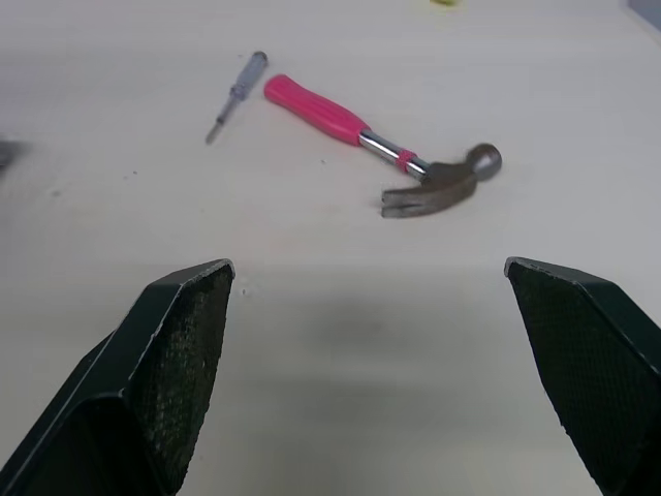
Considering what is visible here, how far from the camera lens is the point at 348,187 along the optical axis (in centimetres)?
22.1

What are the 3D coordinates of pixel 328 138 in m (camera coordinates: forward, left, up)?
(0.255, 0.003, 0.069)

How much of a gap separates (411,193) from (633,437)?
15.7 cm

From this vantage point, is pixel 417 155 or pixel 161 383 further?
pixel 417 155

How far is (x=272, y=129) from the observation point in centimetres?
26.5

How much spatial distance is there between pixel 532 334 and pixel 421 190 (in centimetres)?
12.8

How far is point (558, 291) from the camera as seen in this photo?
0.261 feet

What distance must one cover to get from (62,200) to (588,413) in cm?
25.2

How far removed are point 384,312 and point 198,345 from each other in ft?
0.29

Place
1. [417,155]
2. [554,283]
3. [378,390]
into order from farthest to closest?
[417,155]
[378,390]
[554,283]

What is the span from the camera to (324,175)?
22.9 centimetres

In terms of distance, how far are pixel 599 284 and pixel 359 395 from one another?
0.245 feet

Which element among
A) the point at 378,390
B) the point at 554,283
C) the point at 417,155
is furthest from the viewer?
the point at 417,155

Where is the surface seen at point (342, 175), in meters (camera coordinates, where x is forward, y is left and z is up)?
(0.229, -0.005, 0.042)

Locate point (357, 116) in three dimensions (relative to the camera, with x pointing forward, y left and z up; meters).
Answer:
(0.271, -0.017, 0.089)

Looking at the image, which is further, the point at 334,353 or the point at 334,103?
the point at 334,103

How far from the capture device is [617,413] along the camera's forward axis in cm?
6.3

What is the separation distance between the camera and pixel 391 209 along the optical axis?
8.08 inches

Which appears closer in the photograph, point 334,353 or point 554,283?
point 554,283

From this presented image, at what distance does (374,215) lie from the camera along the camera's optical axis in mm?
204

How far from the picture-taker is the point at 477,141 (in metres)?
0.25

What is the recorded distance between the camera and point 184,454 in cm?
6.9

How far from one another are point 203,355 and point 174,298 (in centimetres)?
1.7
